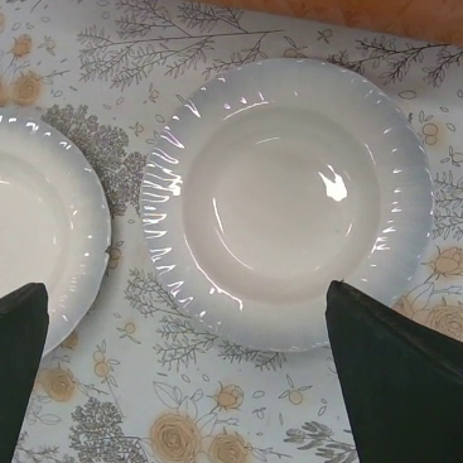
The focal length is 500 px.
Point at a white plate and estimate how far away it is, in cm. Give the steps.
Pixel: (287, 183)
Opposite edges: (159, 279), (408, 125)
Span in pixels = sqrt((408 - 159)^2 + (279 - 125)^2) = 293 px
Physical span: about 18.0 cm
Distance from the camera = focal length * physical span / span in pixels = 500 * 18.0 / 293 = 30.7 cm
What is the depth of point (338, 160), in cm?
31.5
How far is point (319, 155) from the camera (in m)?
0.32
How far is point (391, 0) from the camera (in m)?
0.25
